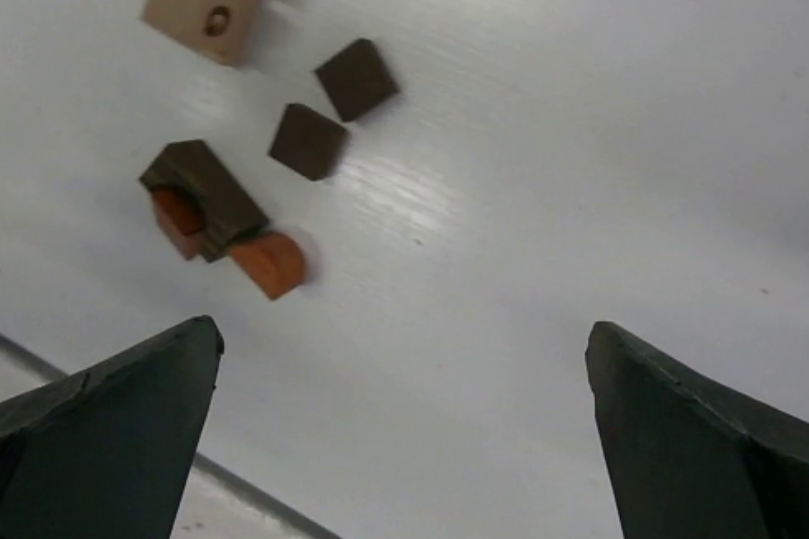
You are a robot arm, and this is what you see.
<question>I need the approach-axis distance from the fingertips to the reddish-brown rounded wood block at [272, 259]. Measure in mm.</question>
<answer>130 millimetres more.</answer>
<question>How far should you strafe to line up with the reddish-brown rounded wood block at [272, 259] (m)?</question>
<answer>For the reddish-brown rounded wood block at [272, 259]: 0.074 metres left.</answer>
